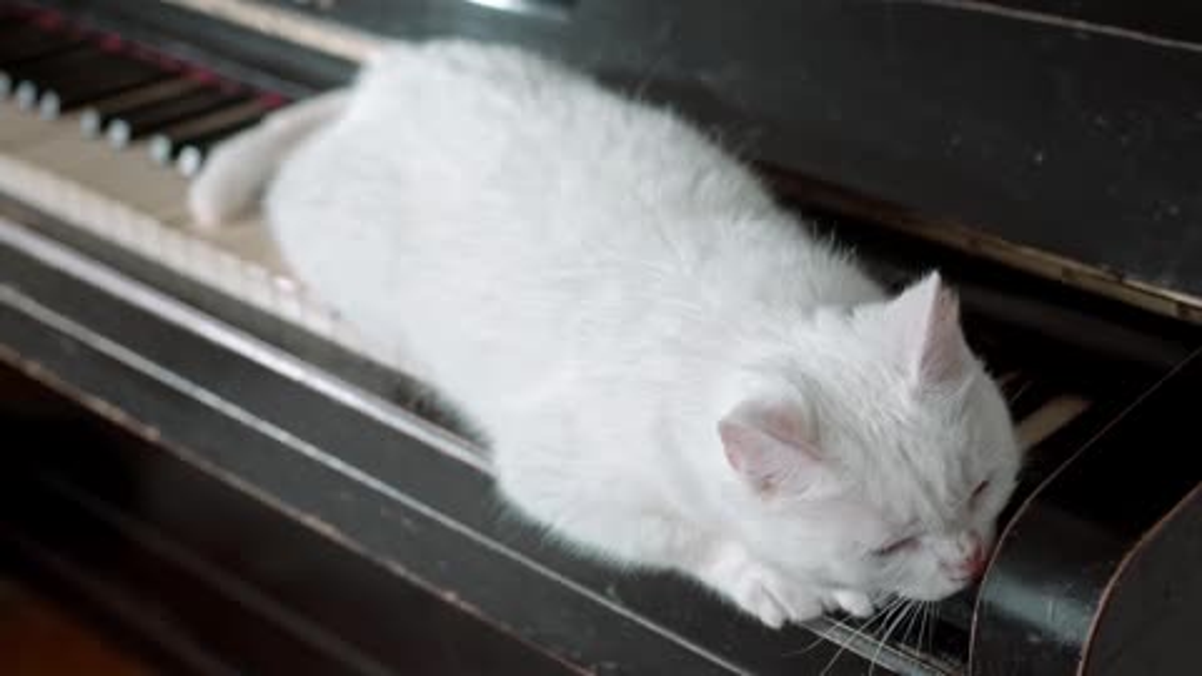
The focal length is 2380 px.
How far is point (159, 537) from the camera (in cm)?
161.9
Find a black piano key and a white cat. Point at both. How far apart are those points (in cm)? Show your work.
Black piano key: at (166, 113), depth ≈ 140.0 cm
White cat: at (634, 326), depth ≈ 105.8 cm
Gap across the image ≈ 29.8 cm
Depth gap = 140.0 - 105.8 = 34.2 cm
Distance = √(gap across the image² + depth gap²) = √(29.8² + 34.2²) = 45.4 cm
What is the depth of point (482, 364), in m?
1.12
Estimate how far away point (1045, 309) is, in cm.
105.5
